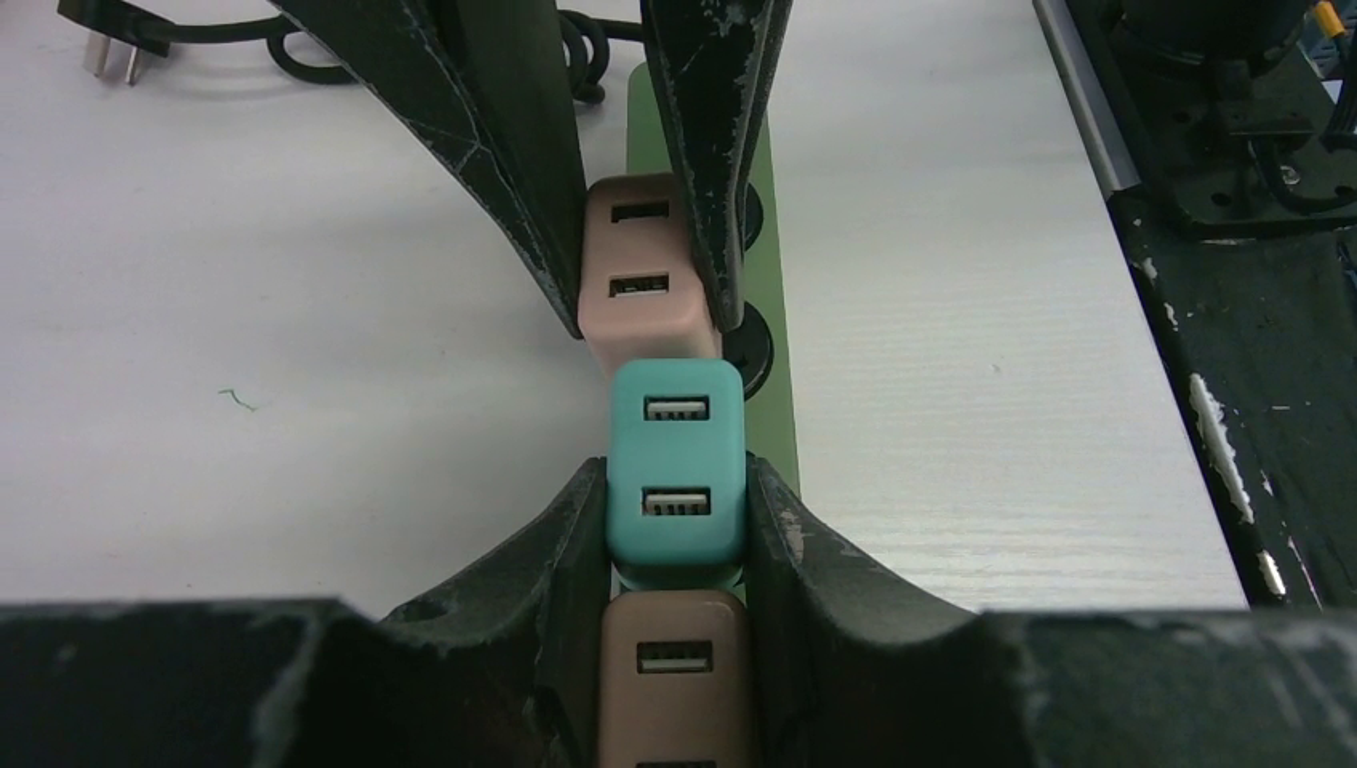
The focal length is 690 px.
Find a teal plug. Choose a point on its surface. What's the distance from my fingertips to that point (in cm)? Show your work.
Where the fingertips would meet: pixel (680, 472), depth ≈ 14.9 cm
Teal plug: pixel (677, 482), depth ≈ 12.5 cm
Ahead = object depth − fingertip depth = 12.5 − 14.9 = -2.4 cm
Right of the fingertips ≈ 0.0 cm
Down from the fingertips ≈ -0.1 cm
Straight-line distance = √(ahead² + right² + down²) = √((-2.4)² + 0.0² + (-0.1)²) = 2.4 cm
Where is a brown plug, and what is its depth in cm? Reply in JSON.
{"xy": [674, 672], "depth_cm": 11.2}
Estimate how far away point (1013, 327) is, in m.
0.23
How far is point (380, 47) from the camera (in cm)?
9.3
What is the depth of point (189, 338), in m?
0.25
